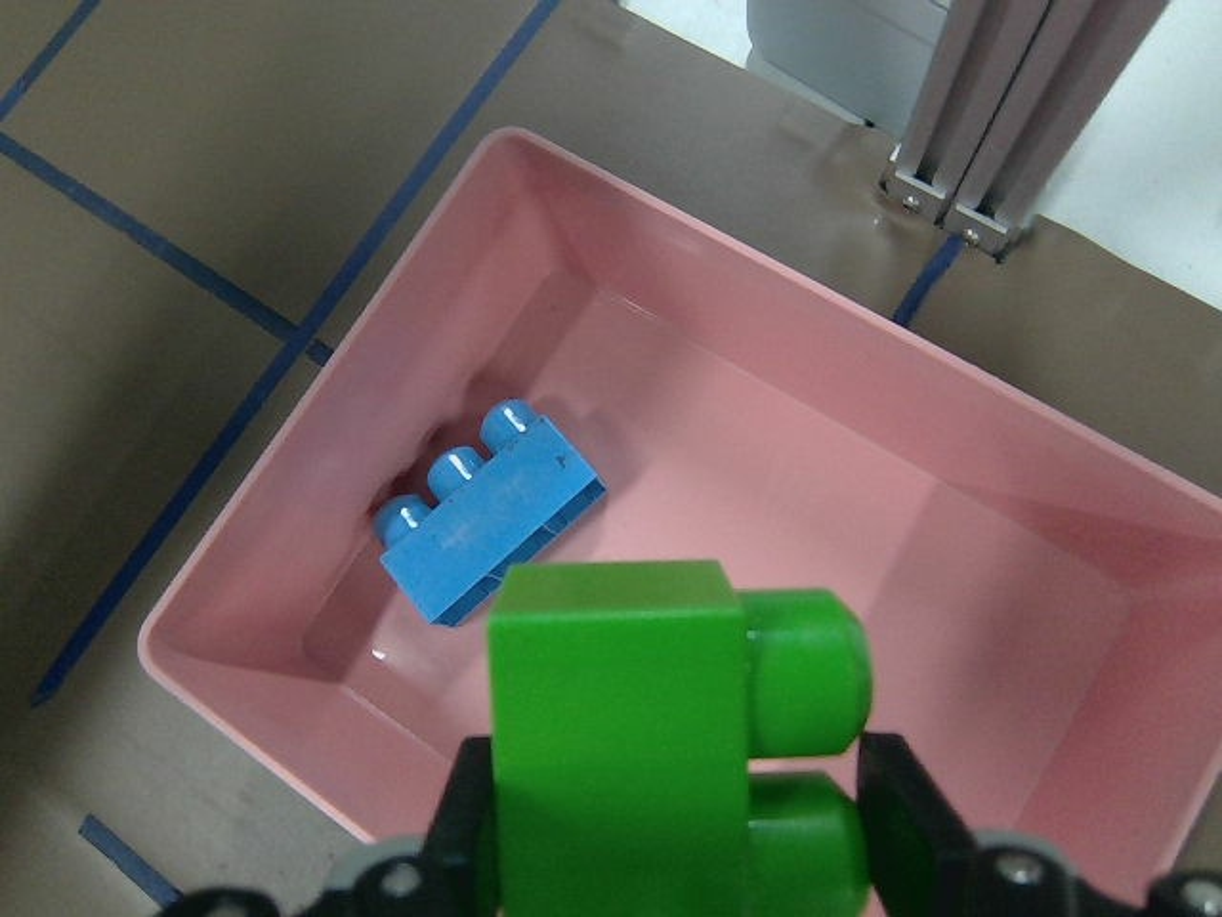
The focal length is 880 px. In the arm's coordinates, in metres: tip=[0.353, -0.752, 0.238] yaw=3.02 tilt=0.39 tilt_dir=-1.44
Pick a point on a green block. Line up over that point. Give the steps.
Green block: pixel (642, 679)
Spot straight below the gripper: (682, 784)
Offset right in the image ≈ -0.004 m
Offset up in the image ≈ 0.017 m
Image right, in the arm's axes = (cos(yaw), sin(yaw)) = (cos(3.02), sin(3.02)) = (-0.993, 0.121)
Image up, in the arm's axes = (-sin(yaw), cos(yaw)) = (-0.121, -0.993)
Move = offset right · image right + offset up · image up = -0.004 · (-0.993, 0.121) + 0.017 · (-0.121, -0.993) = (0.002, -0.017) m
Target = tip + move = (0.353, -0.752) + (0.002, -0.017) = (0.355, -0.769) m
Length of the move = √(0.002² + (-0.017)²) = 0.017 m
Lined up already (within 0.02 m)? 0.017 < 0.02, so yes
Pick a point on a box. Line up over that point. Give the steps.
Box: pixel (770, 430)
Spot straight below the gripper: (682, 784)
Offset right in the image ≈ 0.036 m
Offset up in the image ≈ 0.135 m
Image right, in the arm's axes = (cos(yaw), sin(yaw)) = (cos(3.02), sin(3.02)) = (-0.993, 0.121)
Image up, in the arm's axes = (-sin(yaw), cos(yaw)) = (-0.121, -0.993)
Move = offset right · image right + offset up · image up = 0.036 · (-0.993, 0.121) + 0.135 · (-0.121, -0.993) = (-0.052, -0.130) m
Target = tip + move = (0.353, -0.752) + (-0.052, -0.130) = (0.301, -0.882) m
Length of the move = √((-0.052)² + (-0.130)²) = 0.140 m
Lined up already (within 0.02 m)? 0.140 ≥ 0.02, so no
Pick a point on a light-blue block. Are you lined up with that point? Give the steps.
Light-blue block: pixel (503, 507)
Spot straight below the gripper: (682, 784)
Offset right in the image ≈ -0.081 m
Offset up in the image ≈ 0.097 m
Image right, in the arm's axes = (cos(yaw), sin(yaw)) = (cos(3.02), sin(3.02)) = (-0.993, 0.121)
Image up, in the arm's axes = (-sin(yaw), cos(yaw)) = (-0.121, -0.993)
Move = offset right · image right + offset up · image up = -0.081 · (-0.993, 0.121) + 0.097 · (-0.121, -0.993) = (0.069, -0.106) m
Target = tip + move = (0.353, -0.752) + (0.069, -0.106) = (0.422, -0.858) m
Length of the move = √(0.069² + (-0.106)²) = 0.126 m
Lined up (within 0.02 m)? 0.126 ≥ 0.02, so no
